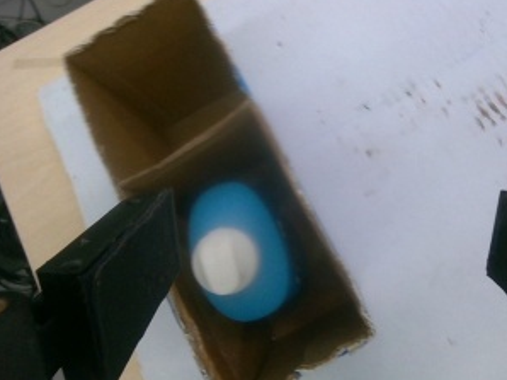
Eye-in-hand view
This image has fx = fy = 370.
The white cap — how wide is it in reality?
Around 3.2 cm
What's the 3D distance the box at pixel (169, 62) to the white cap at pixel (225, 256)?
Around 19.8 cm
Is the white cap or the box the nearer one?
The white cap
